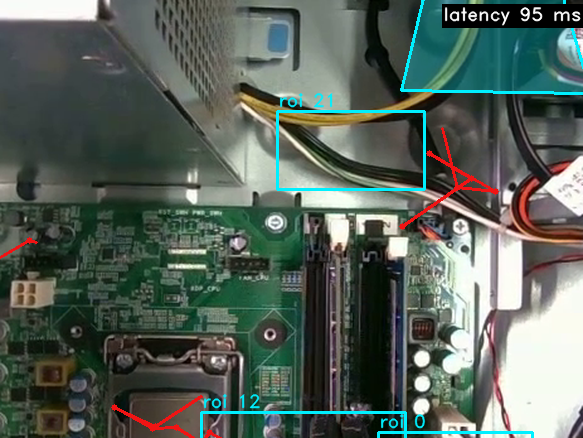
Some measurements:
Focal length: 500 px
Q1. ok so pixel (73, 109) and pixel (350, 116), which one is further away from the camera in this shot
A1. pixel (350, 116)

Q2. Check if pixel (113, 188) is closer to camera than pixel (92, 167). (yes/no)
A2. no

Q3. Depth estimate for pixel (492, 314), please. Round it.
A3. 20 cm

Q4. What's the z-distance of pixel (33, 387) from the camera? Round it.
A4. 19 cm

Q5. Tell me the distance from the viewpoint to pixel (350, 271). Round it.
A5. 19 cm

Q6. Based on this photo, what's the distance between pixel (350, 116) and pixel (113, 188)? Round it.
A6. 10 cm

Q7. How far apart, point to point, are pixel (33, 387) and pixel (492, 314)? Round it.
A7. 19 cm

